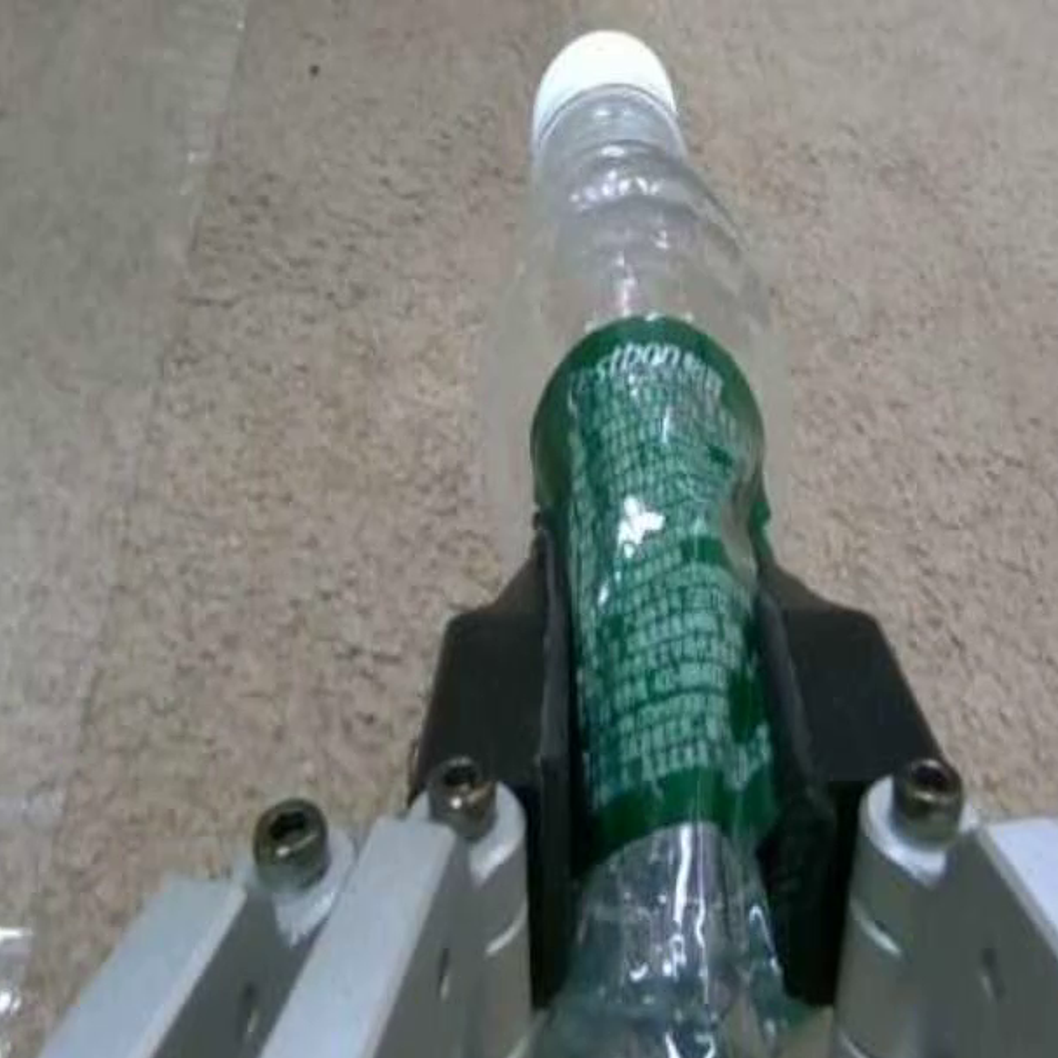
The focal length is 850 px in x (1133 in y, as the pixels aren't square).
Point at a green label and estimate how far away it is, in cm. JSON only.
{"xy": [649, 424], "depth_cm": 11.5}
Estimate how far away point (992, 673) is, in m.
0.203
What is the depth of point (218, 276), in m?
0.219
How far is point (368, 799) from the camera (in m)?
0.158
